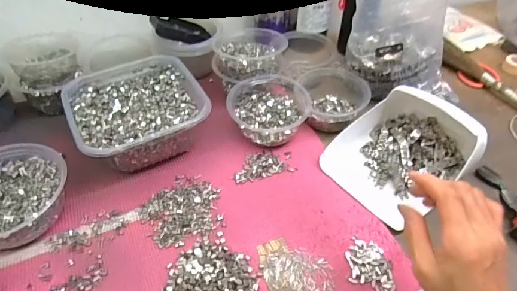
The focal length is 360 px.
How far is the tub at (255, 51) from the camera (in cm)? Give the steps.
Edges: (213, 46), (288, 45)
Physical size ≈ 12.2 cm
Apparent size = √((288 − 213)² + (46 − 45)²) = 75 px
Depth = focal length × physical size ÷ apparent size = 360 × 12.2 ÷ 75 = 58.6 cm
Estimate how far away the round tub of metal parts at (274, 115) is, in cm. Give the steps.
Edges: (226, 105), (311, 105)
Physical size ≈ 12.9 cm
Apparent size = 311 − 226 = 85 px
Depth = focal length × physical size ÷ apparent size = 360 × 12.9 ÷ 85 = 54.6 cm
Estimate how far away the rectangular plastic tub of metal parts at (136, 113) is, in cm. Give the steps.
Edges: (73, 139), (205, 92)
Physical size ≈ 20.5 cm
Apparent size = √((205 − 73)² + (139 − 92)²) = 140 px
Depth = focal length × physical size ÷ apparent size = 360 × 20.5 ÷ 140 = 52.7 cm
